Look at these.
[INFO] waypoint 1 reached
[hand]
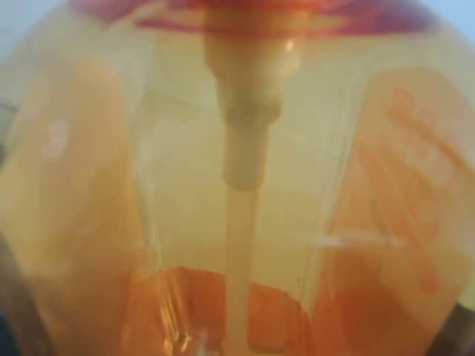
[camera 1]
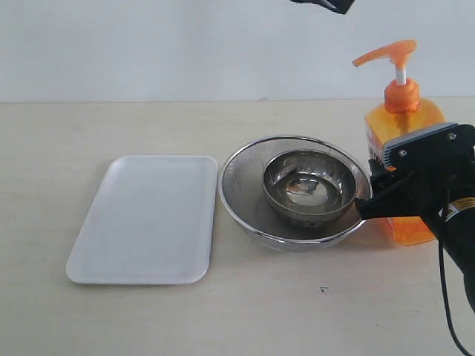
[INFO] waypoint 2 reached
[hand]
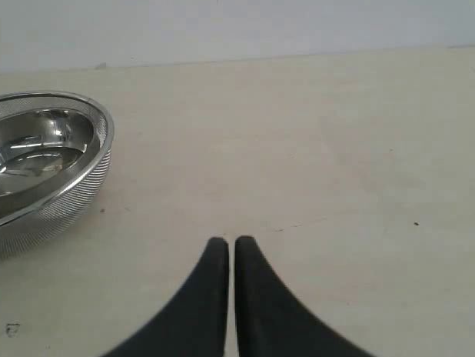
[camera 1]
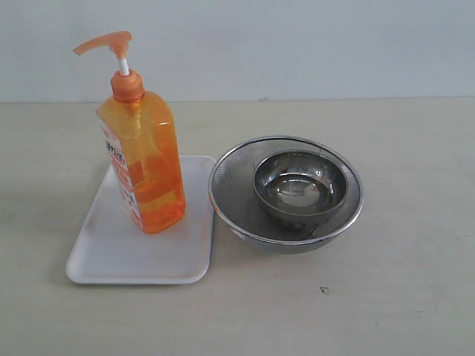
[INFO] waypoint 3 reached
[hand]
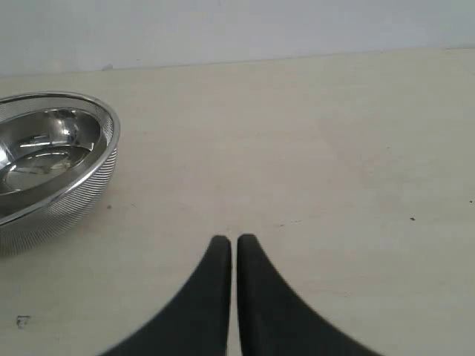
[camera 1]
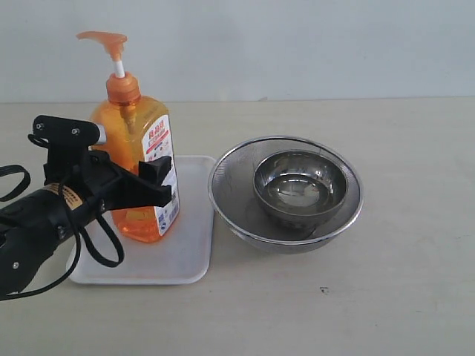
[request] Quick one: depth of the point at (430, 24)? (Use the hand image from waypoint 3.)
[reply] Approximately 63.4 centimeters
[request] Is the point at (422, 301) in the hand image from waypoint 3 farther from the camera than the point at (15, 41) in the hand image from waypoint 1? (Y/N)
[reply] N
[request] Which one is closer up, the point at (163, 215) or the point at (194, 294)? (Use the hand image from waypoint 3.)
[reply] The point at (194, 294)
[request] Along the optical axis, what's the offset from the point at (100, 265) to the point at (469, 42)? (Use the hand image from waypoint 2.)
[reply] Approximately 34.1 centimeters
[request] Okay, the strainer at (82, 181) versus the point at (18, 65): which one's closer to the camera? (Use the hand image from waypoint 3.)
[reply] The strainer at (82, 181)
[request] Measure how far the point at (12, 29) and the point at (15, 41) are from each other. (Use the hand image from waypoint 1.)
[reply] Approximately 1.4 centimeters
